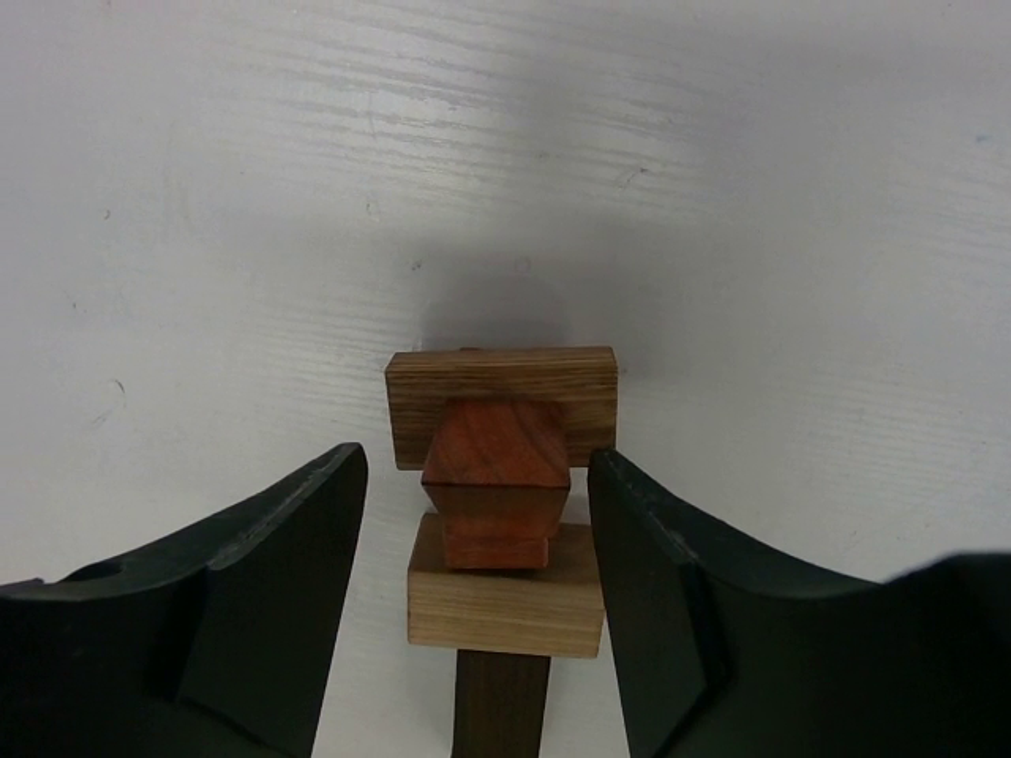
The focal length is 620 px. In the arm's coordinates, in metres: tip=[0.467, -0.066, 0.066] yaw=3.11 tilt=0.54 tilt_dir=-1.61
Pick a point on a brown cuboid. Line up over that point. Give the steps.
Brown cuboid: at (503, 384)
Spot straight below the gripper: (476, 459)
Offset right in the image ≈ 0.007 m
Offset up in the image ≈ 0.014 m
Image right, in the arm's axes = (cos(yaw), sin(yaw)) = (cos(3.11), sin(3.11)) = (-1.000, 0.032)
Image up, in the arm's axes = (-sin(yaw), cos(yaw)) = (-0.032, -1.000)
Move = offset right × image right + offset up × image up = 0.007 × (-1.000, 0.032) + 0.014 × (-0.032, -1.000) = (-0.007, -0.014) m
Goal = tip + move = (0.467, -0.066) + (-0.007, -0.014) = (0.460, -0.080) m
Length of the move = √((-0.007)² + (-0.014)²) = 0.016 m
Lined up before moving (within 0.02 m)? 0.016 < 0.02, so yes
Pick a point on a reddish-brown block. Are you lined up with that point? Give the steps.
Reddish-brown block: at (493, 474)
Spot straight below the gripper: (476, 459)
Offset right in the image ≈ 0.004 m
Offset up in the image ≈ -0.001 m
Image right, in the arm's axes = (cos(yaw), sin(yaw)) = (cos(3.11), sin(3.11)) = (-1.000, 0.032)
Image up, in the arm's axes = (-sin(yaw), cos(yaw)) = (-0.032, -1.000)
Move = offset right × image right + offset up × image up = 0.004 × (-1.000, 0.032) + (-0.001) × (-0.032, -1.000) = (-0.004, 0.001) m
Goal = tip + move = (0.467, -0.066) + (-0.004, 0.001) = (0.463, -0.065) m
Length of the move = √((-0.004)² + 0.001²) = 0.004 m
Lined up (within 0.02 m)? 0.004 < 0.02, so yes
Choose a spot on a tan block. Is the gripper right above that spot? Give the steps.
Tan block: at (506, 602)
Spot straight below the gripper: (476, 459)
Offset right in the image ≈ 0.008 m
Offset up in the image ≈ -0.055 m
Image right, in the arm's axes = (cos(yaw), sin(yaw)) = (cos(3.11), sin(3.11)) = (-1.000, 0.032)
Image up, in the arm's axes = (-sin(yaw), cos(yaw)) = (-0.032, -1.000)
Move = offset right × image right + offset up × image up = 0.008 × (-1.000, 0.032) + (-0.055) × (-0.032, -1.000) = (-0.006, 0.055) m
Goal = tip + move = (0.467, -0.066) + (-0.006, 0.055) = (0.461, -0.011) m
Length of the move = √((-0.006)² + 0.055²) = 0.055 m
Lined up (within 0.02 m)? 0.055 ≥ 0.02, so no
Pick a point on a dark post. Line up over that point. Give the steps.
Dark post: at (503, 708)
Spot straight below the gripper: (476, 459)
Offset right in the image ≈ 0.006 m
Offset up in the image ≈ -0.099 m
Image right, in the arm's axes = (cos(yaw), sin(yaw)) = (cos(3.11), sin(3.11)) = (-1.000, 0.032)
Image up, in the arm's axes = (-sin(yaw), cos(yaw)) = (-0.032, -1.000)
Move = offset right × image right + offset up × image up = 0.006 × (-1.000, 0.032) + (-0.099) × (-0.032, -1.000) = (-0.003, 0.099) m
Goal = tip + move = (0.467, -0.066) + (-0.003, 0.099) = (0.464, 0.033) m
Length of the move = √((-0.003)² + 0.099²) = 0.099 m
Lined up before moving (within 0.02 m)? 0.099 ≥ 0.02, so no
